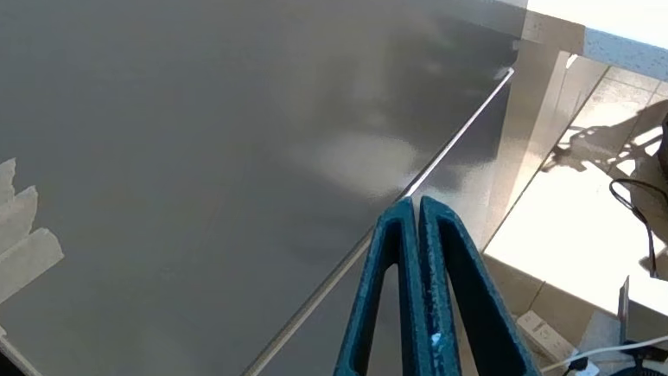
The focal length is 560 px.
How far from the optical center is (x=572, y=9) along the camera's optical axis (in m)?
0.71

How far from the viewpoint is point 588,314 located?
132.8 centimetres

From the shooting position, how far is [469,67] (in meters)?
0.59

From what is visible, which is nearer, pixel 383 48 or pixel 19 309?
pixel 19 309

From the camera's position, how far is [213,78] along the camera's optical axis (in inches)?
11.89

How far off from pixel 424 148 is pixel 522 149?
0.86 m

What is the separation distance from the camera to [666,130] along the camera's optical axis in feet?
5.31

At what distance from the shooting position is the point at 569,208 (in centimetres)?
160.6

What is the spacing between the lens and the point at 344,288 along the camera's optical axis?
54.3 centimetres

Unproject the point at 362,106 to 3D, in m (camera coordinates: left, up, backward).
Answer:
(-0.023, 0.062, -0.439)

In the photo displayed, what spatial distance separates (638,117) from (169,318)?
197.8cm

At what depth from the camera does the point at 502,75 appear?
0.69m

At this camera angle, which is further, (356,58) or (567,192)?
(567,192)

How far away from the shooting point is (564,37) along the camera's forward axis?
70.2 cm

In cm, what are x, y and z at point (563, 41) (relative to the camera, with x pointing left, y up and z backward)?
(-28.9, 18.3, -70.6)

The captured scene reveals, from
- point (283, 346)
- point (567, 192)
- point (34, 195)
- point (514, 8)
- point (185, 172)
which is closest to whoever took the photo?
point (34, 195)

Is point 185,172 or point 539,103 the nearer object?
point 185,172

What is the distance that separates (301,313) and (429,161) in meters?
0.22

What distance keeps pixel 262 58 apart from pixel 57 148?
125 mm

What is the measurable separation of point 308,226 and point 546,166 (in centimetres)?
148.3

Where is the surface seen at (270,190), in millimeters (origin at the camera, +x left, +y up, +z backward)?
(42, -2, -385)

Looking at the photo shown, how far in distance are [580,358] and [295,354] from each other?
3.084ft

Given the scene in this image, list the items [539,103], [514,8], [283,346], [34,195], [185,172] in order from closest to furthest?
1. [34,195]
2. [185,172]
3. [283,346]
4. [514,8]
5. [539,103]
